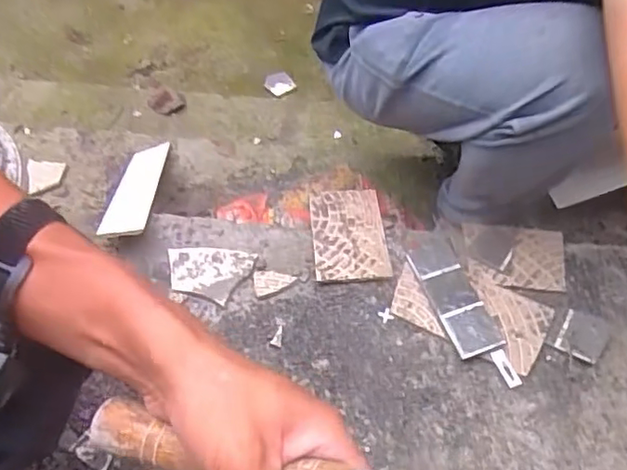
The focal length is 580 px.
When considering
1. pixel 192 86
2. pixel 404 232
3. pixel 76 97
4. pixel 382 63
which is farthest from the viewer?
pixel 192 86

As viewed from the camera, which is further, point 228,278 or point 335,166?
point 335,166

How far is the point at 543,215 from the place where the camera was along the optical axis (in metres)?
0.996

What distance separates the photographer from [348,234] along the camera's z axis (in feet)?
2.554

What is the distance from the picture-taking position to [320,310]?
71.4cm

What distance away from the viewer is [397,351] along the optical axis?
2.203 feet

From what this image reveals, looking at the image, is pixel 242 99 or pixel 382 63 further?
pixel 242 99

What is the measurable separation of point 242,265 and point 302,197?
28.6cm

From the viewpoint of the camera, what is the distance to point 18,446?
36.5 centimetres

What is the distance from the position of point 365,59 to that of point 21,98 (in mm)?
1085

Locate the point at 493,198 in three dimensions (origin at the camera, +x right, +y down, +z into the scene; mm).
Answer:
(242, -49, 764)

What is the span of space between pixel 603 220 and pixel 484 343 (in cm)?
48.9

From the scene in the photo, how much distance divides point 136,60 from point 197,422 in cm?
163.3

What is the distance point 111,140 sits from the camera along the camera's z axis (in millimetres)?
1157

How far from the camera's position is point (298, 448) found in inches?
11.38

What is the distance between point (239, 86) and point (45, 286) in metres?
1.486

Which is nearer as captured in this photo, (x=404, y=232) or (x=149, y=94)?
(x=404, y=232)

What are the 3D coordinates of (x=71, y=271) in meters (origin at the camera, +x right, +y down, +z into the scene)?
(-0.125, 0.019, 0.309)

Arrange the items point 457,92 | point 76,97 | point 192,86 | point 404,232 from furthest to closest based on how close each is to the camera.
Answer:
point 192,86, point 76,97, point 404,232, point 457,92

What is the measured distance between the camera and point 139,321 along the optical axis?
298 mm

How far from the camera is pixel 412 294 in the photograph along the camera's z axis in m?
0.717

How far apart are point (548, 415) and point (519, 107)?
33.7 centimetres

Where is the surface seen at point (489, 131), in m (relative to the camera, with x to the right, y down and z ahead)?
(0.190, -0.112, 0.614)
